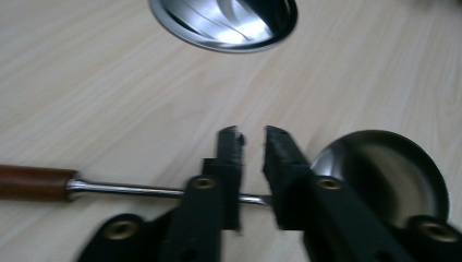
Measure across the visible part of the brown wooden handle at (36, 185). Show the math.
True size ≈ 1.6 cm
Edge pixels: (36, 200), (38, 168)
Size in pixels = √((38 − 36)² + (200 − 168)²) = 32 px
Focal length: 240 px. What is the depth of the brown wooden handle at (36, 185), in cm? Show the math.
Distance = focal length × true size ÷ size in pixels = 240 × 1.6 ÷ 32 = 12.0 cm
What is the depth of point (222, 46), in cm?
20.5
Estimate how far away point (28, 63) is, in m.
0.17
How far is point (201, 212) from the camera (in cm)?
6.1
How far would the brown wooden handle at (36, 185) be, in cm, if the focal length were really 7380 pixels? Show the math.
Distance = focal length × true size ÷ size in pixels = 7380 × 1.6 ÷ 32 = 369.0 cm
